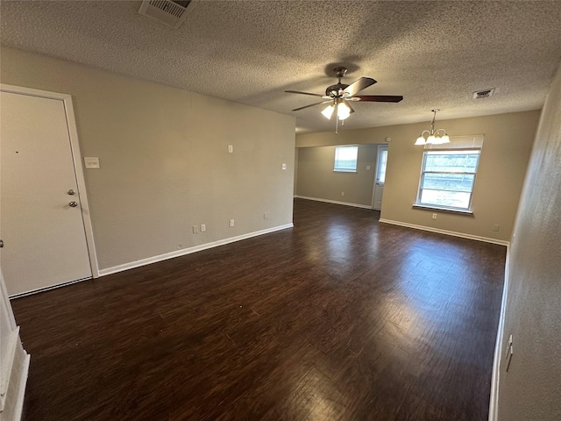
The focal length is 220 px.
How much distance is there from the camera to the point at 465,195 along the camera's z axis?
4.57m

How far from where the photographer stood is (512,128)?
3.92 meters

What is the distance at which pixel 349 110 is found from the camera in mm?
2533

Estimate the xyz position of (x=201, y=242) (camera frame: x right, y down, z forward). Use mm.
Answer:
(-1316, 531, 3715)

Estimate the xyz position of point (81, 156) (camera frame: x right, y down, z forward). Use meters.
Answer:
(-2.23, -0.60, 2.50)

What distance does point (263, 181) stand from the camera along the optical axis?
4.45 metres

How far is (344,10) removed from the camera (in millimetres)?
1478

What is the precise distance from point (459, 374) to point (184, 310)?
2298 millimetres

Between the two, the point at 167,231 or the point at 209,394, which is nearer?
the point at 209,394

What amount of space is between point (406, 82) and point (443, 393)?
2.97 meters

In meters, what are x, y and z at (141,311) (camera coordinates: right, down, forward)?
(-1.34, 0.98, 2.16)

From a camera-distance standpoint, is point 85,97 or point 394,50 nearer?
point 394,50

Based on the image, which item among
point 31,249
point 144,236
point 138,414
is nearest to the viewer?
point 138,414

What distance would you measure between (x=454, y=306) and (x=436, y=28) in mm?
2527

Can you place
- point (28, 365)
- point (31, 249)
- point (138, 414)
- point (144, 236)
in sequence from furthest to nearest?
point (144, 236)
point (31, 249)
point (28, 365)
point (138, 414)

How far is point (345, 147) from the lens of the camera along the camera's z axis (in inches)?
305

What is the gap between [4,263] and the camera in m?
2.23

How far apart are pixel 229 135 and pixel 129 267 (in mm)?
2451

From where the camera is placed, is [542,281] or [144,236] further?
[144,236]

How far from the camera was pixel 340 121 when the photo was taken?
5262mm

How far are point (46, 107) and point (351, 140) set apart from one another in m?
5.86

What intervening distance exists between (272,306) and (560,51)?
11.0ft

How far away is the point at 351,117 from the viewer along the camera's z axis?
15.4ft
